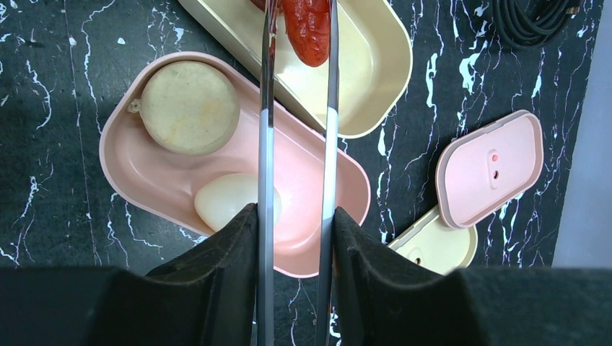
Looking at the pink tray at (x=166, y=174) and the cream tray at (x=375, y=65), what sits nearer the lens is the pink tray.
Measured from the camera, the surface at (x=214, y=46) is 8.8 inches away.
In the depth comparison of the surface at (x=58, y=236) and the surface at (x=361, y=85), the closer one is the surface at (x=58, y=236).
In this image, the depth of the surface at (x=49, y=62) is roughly 7.4 inches.
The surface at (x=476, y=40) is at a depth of 12.8 inches.
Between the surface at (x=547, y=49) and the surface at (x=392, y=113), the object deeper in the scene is the surface at (x=547, y=49).
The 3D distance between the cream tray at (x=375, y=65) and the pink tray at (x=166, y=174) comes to 7.5 inches.
